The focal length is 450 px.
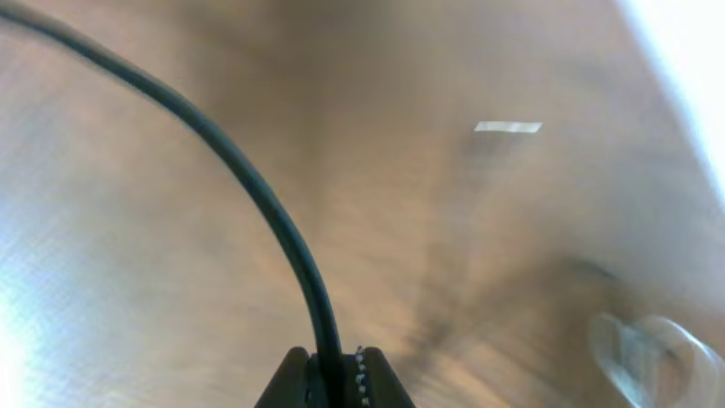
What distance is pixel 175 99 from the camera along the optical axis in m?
0.179

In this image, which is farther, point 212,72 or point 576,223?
point 576,223

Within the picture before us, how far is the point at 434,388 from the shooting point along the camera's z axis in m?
0.285

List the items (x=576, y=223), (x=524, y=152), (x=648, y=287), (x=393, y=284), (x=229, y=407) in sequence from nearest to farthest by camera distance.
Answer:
1. (x=229, y=407)
2. (x=393, y=284)
3. (x=524, y=152)
4. (x=576, y=223)
5. (x=648, y=287)

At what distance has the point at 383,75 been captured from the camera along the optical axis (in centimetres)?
22.7

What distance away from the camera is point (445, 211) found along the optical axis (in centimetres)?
26.3

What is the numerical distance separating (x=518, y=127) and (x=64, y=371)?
0.886ft

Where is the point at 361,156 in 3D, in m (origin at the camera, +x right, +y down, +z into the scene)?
(-0.001, -0.024, 0.228)

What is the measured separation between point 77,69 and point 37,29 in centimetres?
1.7

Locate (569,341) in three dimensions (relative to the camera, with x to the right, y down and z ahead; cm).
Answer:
(16.0, 10.6, 35.2)

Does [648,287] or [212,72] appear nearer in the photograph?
[212,72]

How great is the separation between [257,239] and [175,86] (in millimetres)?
75

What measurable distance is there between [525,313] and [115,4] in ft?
0.981

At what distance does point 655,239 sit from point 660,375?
0.152m

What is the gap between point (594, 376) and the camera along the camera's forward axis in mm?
379

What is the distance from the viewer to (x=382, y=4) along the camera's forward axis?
220 millimetres

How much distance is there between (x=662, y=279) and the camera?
1.331ft

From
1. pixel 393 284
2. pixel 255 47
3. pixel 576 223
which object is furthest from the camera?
pixel 576 223

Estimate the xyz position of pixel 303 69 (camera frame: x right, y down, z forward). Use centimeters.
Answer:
(-2.7, -6.1, 20.5)

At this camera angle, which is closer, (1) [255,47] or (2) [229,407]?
(1) [255,47]

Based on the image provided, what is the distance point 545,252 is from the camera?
0.316 m

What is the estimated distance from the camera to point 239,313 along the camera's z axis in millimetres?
209

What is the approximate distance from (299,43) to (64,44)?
0.305 feet
